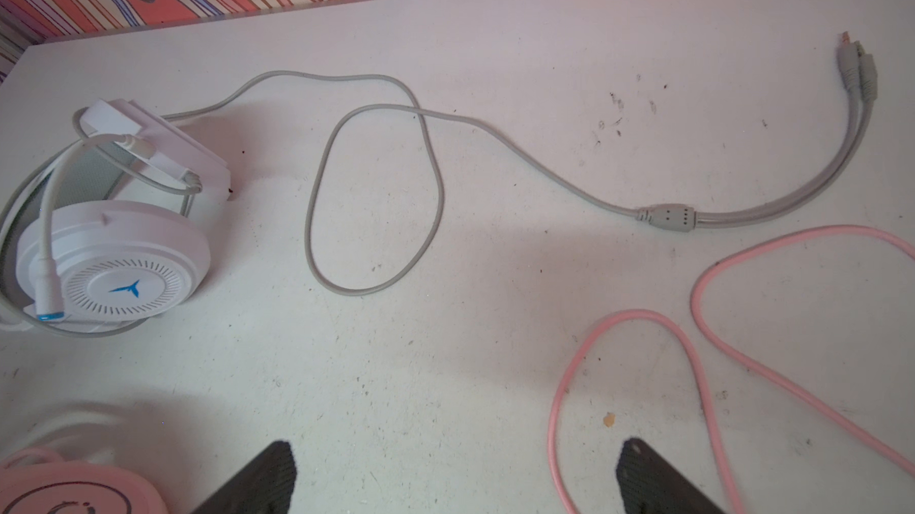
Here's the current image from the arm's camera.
Prompt: Using clock directions with 12 straight ahead, is the white headphones seen at (x=113, y=266) nearer 9 o'clock or 3 o'clock for someone in front of the camera facing it?
Response: 3 o'clock

Prompt: Suppose the white headphones seen at (x=113, y=266) moved straight down the image without any sideways drift. Would it end up in the left half of the frame?
Response: yes

